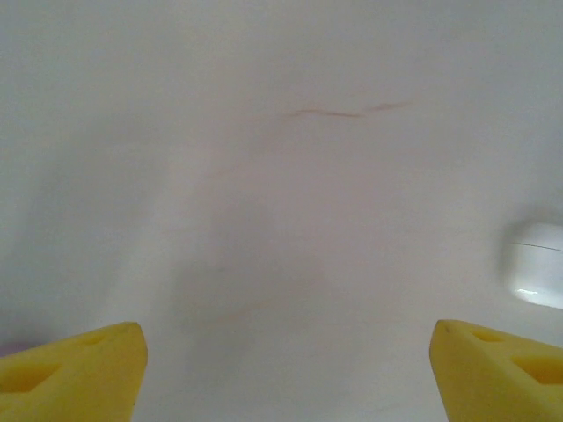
### How distant is the spot at x=85, y=111 from the spot at x=463, y=71 in mm?
211 millimetres

### how much further is the spot at x=85, y=111 than the spot at x=58, y=375 from the cam
(in mm)
111 millimetres

### What's the depth of the spot at x=154, y=60 in this frame in mm?
182 millimetres

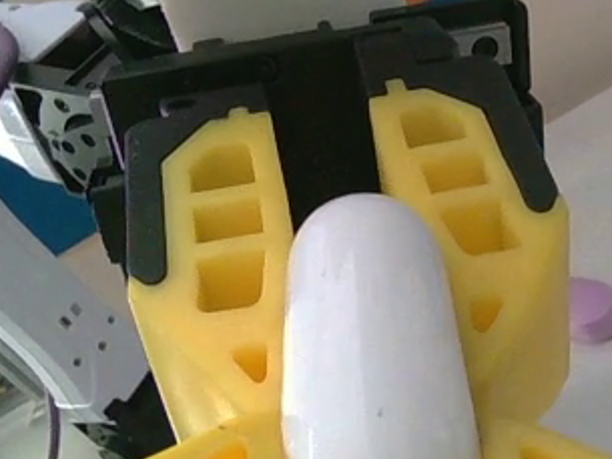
### How distant is the spot at x=324, y=383 from the spot at x=482, y=153 in mm?
62 millimetres

### how much further is the spot at x=324, y=3 than the spot at x=312, y=453 from the cam
(in mm)
84 millimetres

### What's the depth of the spot at x=516, y=113 in this frame in mm?
133 millimetres

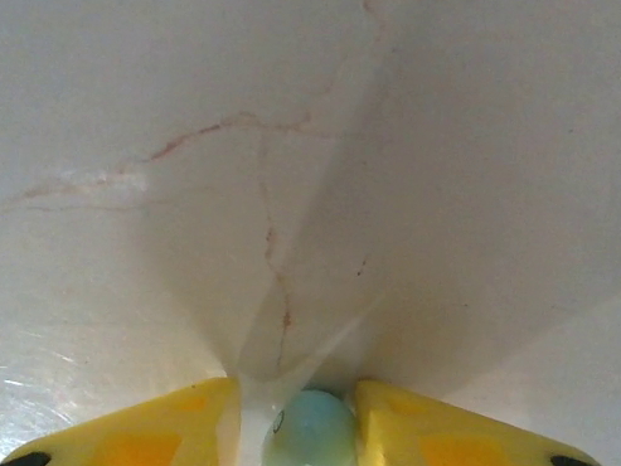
### How distant is the spot at x=176, y=260 from the spot at x=330, y=126 in mm?
32 millimetres

### What's the depth of the spot at x=96, y=112 in this frame in mm?
62 millimetres

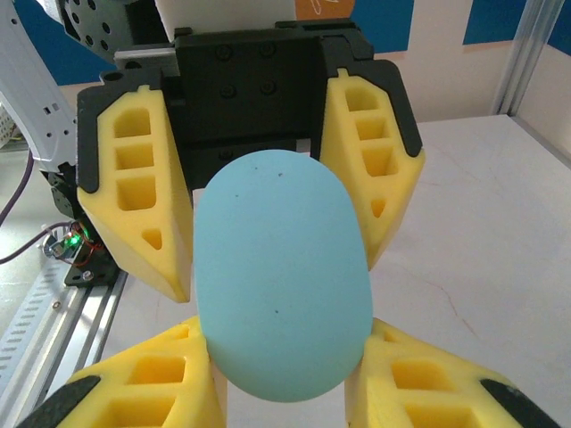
### How distant is the spot at x=339, y=342 from the spot at x=561, y=218 in mm?
573 millimetres

### What's the depth of the spot at x=249, y=275 in this frame in mm?
77 millimetres

